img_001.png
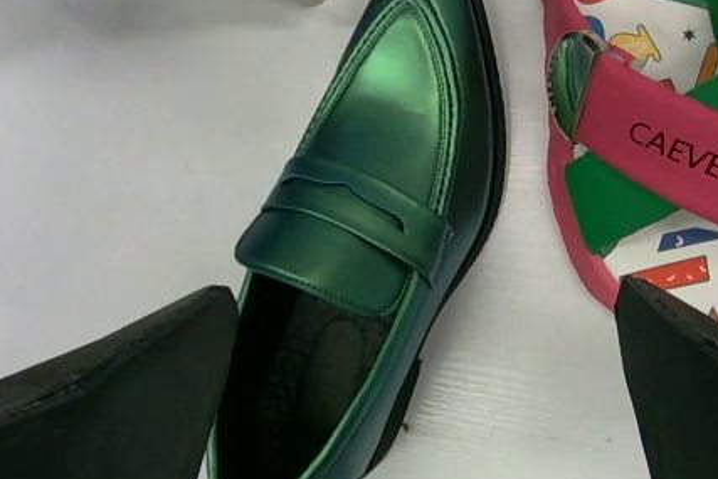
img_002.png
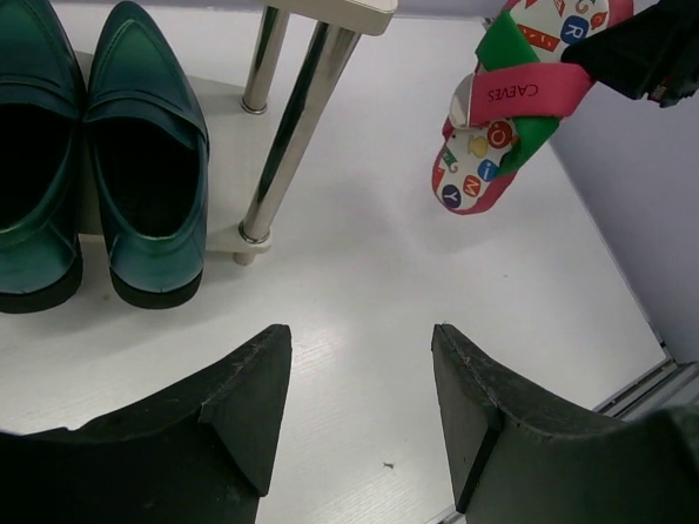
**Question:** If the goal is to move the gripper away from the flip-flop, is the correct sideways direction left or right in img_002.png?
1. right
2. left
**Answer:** 2

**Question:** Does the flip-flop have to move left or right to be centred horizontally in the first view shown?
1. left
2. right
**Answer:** 1

